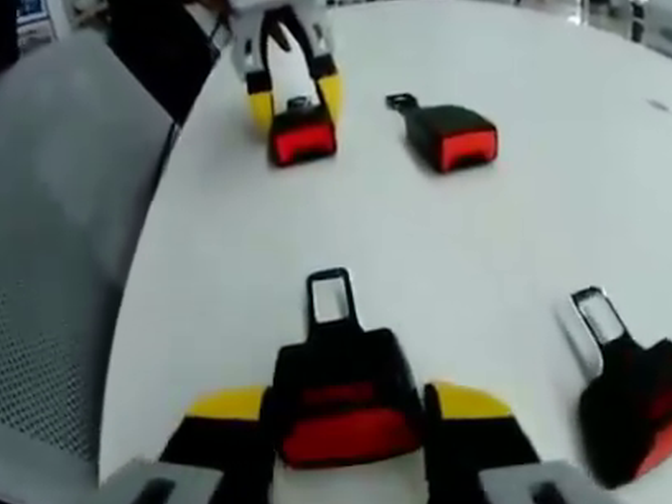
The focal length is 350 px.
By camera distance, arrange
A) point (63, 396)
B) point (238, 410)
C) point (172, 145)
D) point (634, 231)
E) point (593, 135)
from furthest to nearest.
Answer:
1. point (172, 145)
2. point (593, 135)
3. point (634, 231)
4. point (63, 396)
5. point (238, 410)

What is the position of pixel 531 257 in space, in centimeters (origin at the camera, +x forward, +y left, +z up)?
(16.6, -10.5, -0.4)

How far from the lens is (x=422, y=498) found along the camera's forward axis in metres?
0.098

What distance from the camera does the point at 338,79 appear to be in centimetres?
28.4

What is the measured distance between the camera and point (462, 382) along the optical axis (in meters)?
0.128

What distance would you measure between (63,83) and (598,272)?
0.442 metres

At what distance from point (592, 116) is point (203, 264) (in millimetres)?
391

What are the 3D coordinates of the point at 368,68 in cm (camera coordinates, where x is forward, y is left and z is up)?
(44.3, -4.6, 26.0)

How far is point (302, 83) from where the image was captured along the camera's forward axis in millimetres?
429

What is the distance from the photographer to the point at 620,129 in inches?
9.94

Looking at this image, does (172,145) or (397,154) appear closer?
(397,154)

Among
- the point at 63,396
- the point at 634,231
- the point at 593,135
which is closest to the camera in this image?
the point at 63,396

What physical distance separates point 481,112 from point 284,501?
33.6 cm

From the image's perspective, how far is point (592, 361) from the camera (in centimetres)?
11.8

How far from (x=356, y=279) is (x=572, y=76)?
456 mm

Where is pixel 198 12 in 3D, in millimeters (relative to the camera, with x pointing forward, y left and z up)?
(923, 478, 821)

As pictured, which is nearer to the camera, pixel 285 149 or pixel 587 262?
pixel 587 262

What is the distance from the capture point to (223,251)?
0.678 ft

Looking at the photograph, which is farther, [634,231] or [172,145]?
[172,145]

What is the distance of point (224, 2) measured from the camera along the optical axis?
0.251 meters

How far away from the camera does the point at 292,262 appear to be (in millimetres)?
191

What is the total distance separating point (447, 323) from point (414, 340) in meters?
0.017

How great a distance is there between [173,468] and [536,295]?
16.2 centimetres
